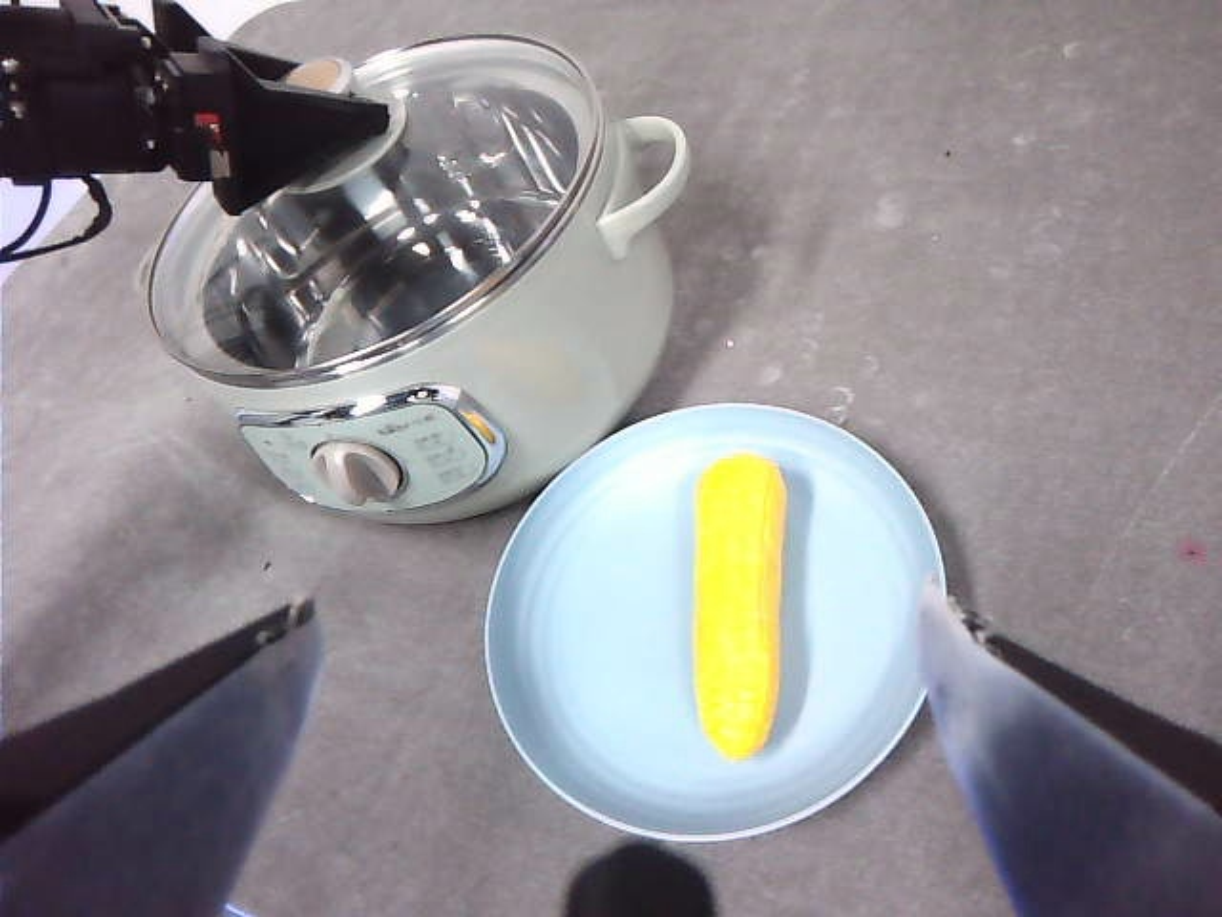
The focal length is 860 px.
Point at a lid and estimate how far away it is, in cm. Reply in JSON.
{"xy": [308, 287], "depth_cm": 48.1}
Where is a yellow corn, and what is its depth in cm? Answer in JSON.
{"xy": [739, 491], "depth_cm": 37.4}
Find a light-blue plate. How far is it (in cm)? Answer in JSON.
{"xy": [587, 648], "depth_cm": 39.4}
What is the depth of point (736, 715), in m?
0.331
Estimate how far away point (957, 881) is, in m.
0.303
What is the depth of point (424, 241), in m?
0.505
